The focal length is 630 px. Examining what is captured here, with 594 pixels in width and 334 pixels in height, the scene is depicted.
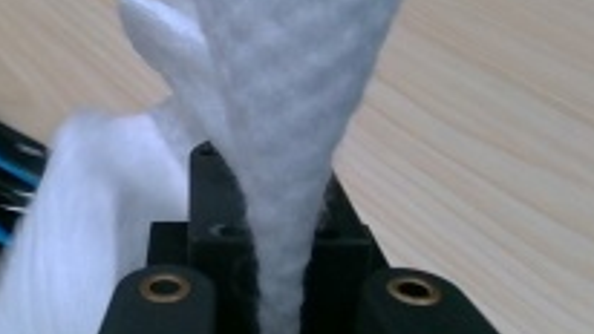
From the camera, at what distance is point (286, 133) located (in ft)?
0.249

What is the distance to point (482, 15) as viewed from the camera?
0.285 m

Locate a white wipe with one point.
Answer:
[301,12]

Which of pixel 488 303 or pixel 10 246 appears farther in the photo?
pixel 488 303

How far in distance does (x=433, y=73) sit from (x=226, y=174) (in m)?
0.184

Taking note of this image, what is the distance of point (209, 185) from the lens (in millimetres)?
86

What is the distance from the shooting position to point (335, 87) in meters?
0.075

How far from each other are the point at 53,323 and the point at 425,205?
4.86 inches

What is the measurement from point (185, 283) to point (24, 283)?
0.112 m

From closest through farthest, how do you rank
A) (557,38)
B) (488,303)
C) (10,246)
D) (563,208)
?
1. (10,246)
2. (488,303)
3. (563,208)
4. (557,38)

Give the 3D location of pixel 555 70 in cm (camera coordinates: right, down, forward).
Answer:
(10.0, -3.9, 26.6)

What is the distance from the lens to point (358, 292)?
7.9cm

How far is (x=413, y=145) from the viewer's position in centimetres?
23.3

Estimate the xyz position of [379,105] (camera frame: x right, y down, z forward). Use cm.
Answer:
(3.0, -2.4, 24.4)

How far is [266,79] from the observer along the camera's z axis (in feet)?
0.245

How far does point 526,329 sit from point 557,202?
5.0 centimetres

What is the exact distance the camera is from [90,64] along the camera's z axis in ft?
0.798

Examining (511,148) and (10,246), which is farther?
(511,148)
